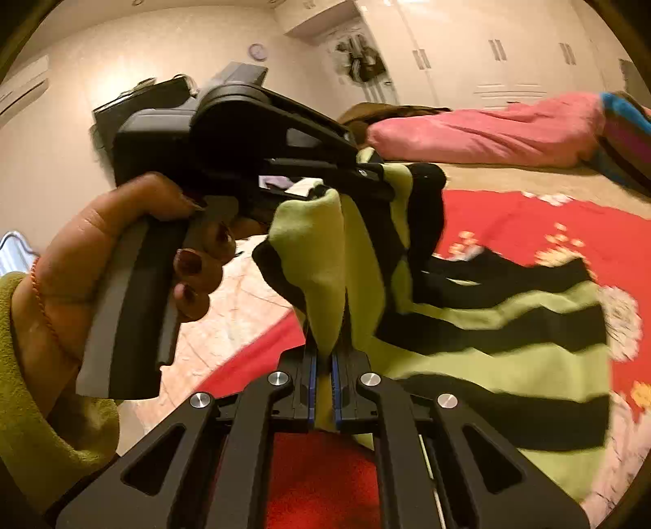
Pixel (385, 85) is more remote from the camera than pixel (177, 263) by 230.8 cm.
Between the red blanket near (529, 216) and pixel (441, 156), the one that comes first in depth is the red blanket near (529, 216).
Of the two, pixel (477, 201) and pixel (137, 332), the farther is pixel (477, 201).
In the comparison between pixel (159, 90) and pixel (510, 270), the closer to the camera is pixel (510, 270).
